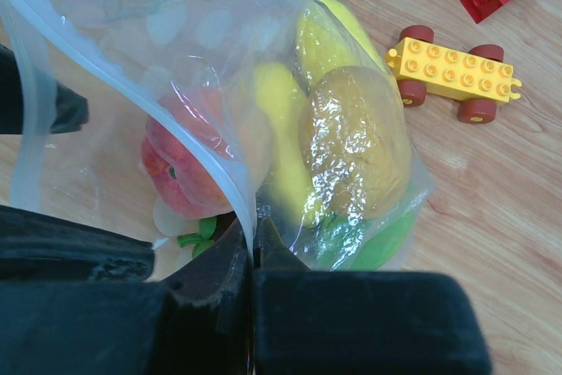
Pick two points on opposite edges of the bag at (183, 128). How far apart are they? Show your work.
Physical size ~ 18.3 cm
Endpoints: (23, 128), (406, 128)
Size in pixels = 406 - 23 = 383 px
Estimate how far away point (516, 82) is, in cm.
28.7
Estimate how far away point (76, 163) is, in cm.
26.2
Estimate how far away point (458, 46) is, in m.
0.310
